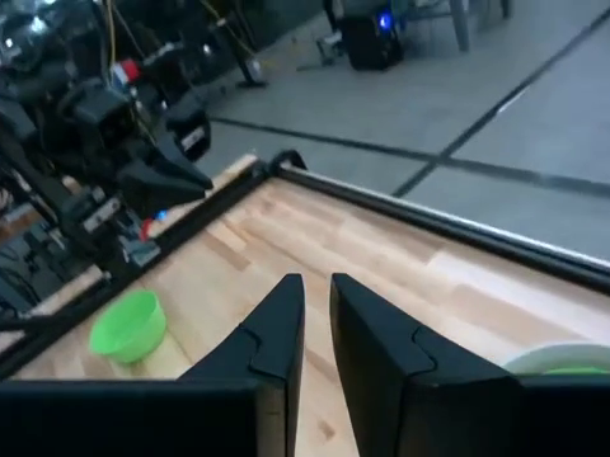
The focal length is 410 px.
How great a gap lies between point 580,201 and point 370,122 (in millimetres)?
1513

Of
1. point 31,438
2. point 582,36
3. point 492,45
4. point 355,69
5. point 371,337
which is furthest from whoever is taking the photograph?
point 355,69

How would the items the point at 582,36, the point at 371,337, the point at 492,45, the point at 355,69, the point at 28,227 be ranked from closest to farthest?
the point at 371,337 → the point at 28,227 → the point at 582,36 → the point at 492,45 → the point at 355,69

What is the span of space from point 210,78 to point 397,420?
16.466 ft

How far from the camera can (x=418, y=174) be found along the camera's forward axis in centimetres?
223.5

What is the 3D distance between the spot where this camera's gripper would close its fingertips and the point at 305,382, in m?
0.388

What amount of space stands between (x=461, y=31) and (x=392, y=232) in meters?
3.127

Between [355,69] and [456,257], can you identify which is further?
[355,69]

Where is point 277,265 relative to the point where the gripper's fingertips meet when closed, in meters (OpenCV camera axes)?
(-0.049, 0.041, 0.539)

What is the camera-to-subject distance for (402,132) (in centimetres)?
263.0

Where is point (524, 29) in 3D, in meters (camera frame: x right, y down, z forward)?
(1.621, -1.473, 3.114)

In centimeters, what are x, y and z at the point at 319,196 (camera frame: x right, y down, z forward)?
(2.6, -5.9, 75.9)

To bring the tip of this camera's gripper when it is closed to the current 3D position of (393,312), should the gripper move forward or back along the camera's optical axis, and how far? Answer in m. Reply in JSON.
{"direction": "back", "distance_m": 0.027}

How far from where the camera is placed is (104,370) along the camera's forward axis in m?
0.615

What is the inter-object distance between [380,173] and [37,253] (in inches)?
81.30

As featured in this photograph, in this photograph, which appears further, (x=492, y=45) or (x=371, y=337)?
(x=492, y=45)

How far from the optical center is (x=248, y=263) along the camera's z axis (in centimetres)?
68.6

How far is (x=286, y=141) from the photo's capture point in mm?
3207

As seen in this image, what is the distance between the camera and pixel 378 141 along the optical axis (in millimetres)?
2659

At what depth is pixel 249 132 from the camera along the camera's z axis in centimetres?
365.4

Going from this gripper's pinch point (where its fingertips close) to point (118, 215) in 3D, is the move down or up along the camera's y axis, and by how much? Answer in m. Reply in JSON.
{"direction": "up", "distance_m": 0.031}

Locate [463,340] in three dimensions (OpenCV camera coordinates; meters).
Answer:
(0.162, 0.115, 0.434)

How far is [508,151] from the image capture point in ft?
6.885

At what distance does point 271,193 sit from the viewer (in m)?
0.840

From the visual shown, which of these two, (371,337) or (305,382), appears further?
(305,382)

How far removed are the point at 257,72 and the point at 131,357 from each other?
4598 millimetres

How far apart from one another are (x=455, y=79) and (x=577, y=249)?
1798 millimetres
